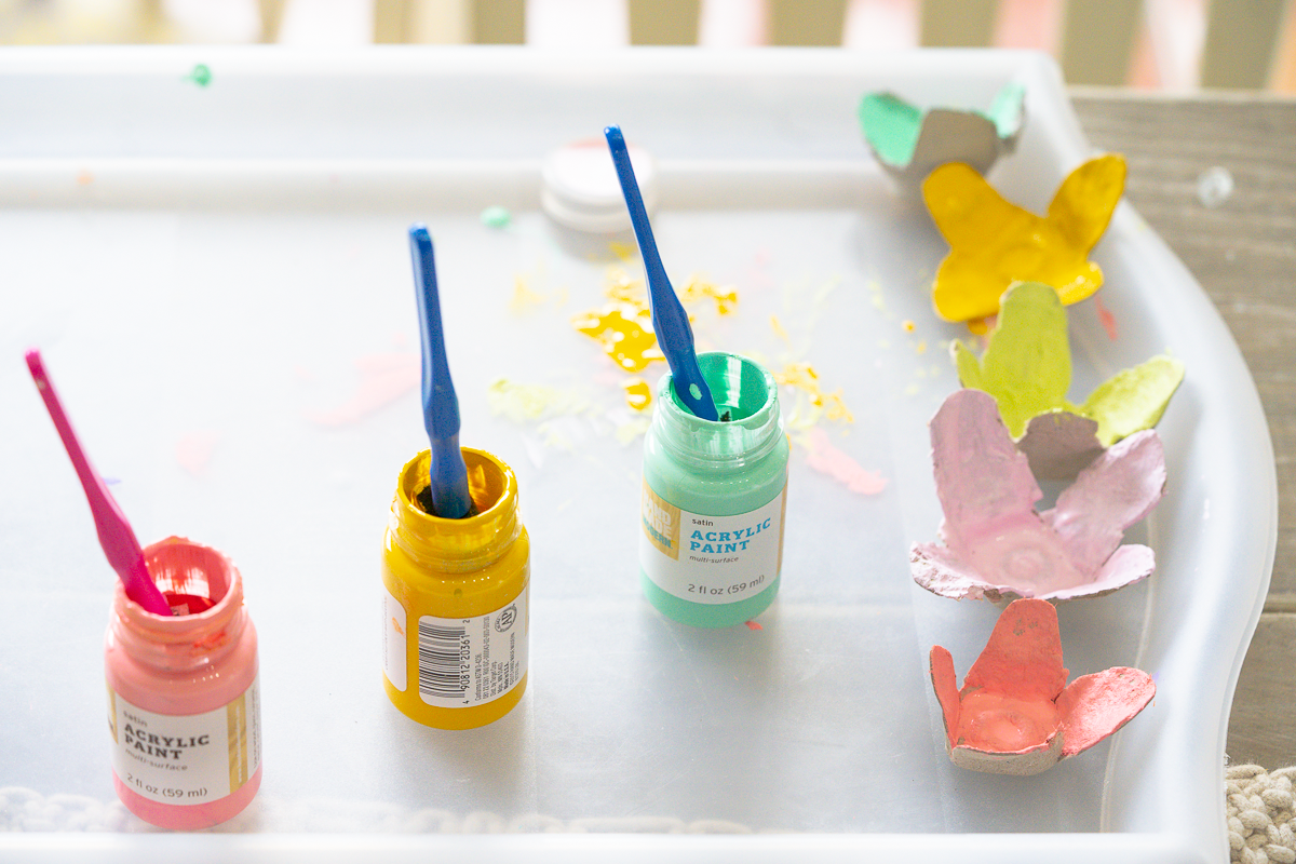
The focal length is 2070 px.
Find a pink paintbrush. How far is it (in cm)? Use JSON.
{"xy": [103, 505], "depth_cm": 47.1}
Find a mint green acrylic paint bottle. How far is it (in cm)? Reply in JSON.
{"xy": [714, 499], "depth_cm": 54.3}
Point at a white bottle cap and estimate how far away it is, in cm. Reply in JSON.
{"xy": [592, 187], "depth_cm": 71.0}
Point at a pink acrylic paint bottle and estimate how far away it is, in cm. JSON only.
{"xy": [184, 693], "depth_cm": 48.4}
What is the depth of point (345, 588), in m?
0.580
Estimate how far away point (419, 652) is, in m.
0.523
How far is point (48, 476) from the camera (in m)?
0.607
